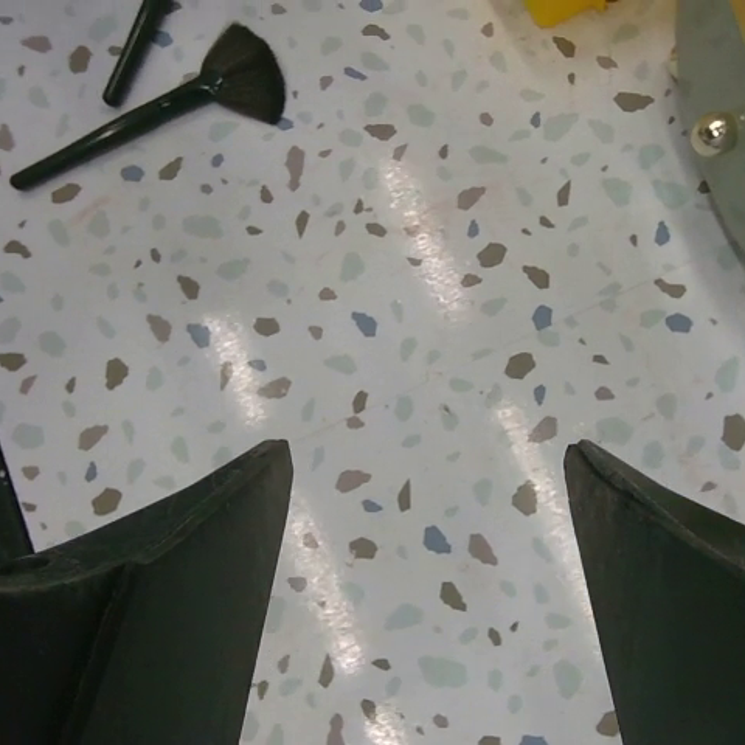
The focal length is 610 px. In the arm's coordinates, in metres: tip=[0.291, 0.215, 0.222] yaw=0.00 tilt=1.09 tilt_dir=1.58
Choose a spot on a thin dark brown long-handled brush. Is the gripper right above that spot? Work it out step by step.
Thin dark brown long-handled brush: pixel (241, 78)
Spot straight below the gripper: (440, 488)
Error right in the image ≈ -0.128 m
Error up in the image ≈ 0.262 m
Image right, in the arm's axes = (cos(yaw), sin(yaw)) = (cos(0.00), sin(0.00)) = (1.000, 0.000)
Image up, in the arm's axes = (-sin(yaw), cos(yaw)) = (0.000, 1.000)
Move = error right × image right + error up × image up = -0.128 × (1.000, 0.000) + 0.262 × (0.000, 1.000) = (-0.128, 0.262) m
Goal = tip + move = (0.291, 0.215) + (-0.128, 0.262) = (0.163, 0.477) m
Length of the move = √((-0.128)² + 0.262²) = 0.292 m
Lined up (within 0.02 m)? 0.292 ≥ 0.02, so no
